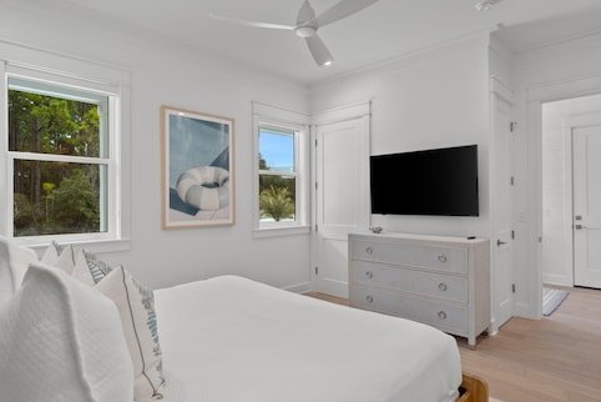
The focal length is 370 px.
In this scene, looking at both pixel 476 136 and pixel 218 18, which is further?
pixel 476 136

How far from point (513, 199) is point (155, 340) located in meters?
3.81

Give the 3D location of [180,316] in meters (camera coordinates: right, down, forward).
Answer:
(-0.63, 0.60, 1.87)

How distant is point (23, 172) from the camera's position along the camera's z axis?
2.65 metres

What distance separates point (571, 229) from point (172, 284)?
5.27m

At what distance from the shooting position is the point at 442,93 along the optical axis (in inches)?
145

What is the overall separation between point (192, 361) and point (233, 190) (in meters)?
2.68

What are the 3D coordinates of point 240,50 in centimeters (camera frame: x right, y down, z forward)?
(-62, -152, 366)

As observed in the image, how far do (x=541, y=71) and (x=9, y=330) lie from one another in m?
4.51

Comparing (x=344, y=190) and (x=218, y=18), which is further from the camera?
(x=344, y=190)

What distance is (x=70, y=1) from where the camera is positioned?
2.68 metres

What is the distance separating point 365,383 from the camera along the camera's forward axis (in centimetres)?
126

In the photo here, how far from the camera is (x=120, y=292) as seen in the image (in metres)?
1.09

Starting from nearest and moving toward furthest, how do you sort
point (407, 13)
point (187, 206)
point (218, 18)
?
1. point (218, 18)
2. point (407, 13)
3. point (187, 206)

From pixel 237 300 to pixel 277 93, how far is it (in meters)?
2.95

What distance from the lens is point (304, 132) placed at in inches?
190

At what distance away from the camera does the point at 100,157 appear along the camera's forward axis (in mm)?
3027

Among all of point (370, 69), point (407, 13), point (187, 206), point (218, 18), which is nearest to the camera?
point (218, 18)

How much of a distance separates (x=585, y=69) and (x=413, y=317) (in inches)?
109

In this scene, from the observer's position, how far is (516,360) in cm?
291

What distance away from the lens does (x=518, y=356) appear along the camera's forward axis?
9.77 feet

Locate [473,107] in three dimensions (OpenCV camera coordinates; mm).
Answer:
(1590, -863, 3482)

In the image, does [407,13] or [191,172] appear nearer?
[407,13]
